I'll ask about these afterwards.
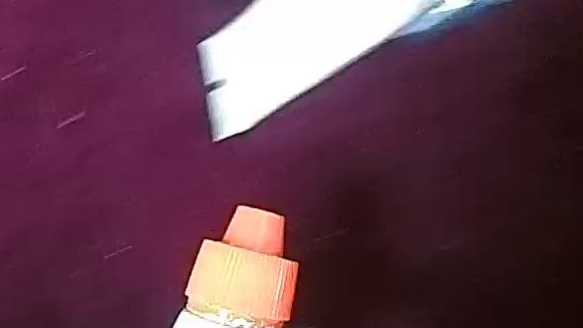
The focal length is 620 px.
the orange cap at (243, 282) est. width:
0.020 m
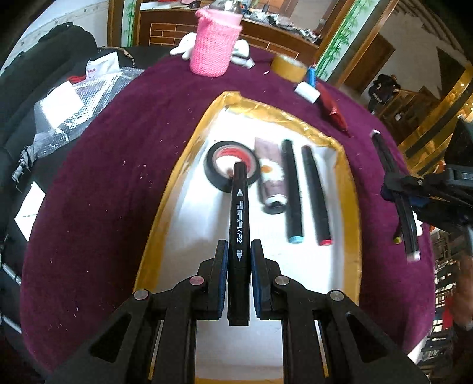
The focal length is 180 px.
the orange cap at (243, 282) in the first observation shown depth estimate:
0.118 m
